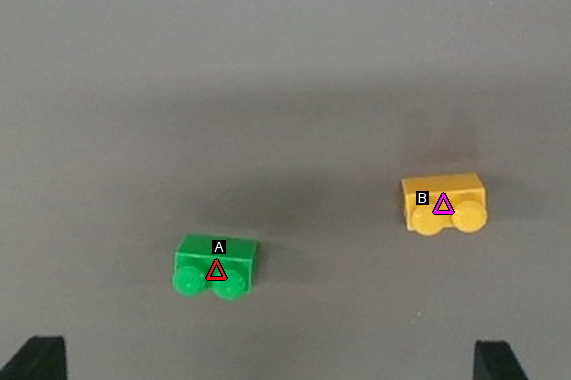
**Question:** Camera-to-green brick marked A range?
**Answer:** I'd say 552 mm.

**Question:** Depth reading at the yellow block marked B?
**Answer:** It's roughly 538 mm from the lens.

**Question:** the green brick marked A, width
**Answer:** Somewhere near 66 mm.

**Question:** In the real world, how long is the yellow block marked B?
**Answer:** It's 65 mm long.

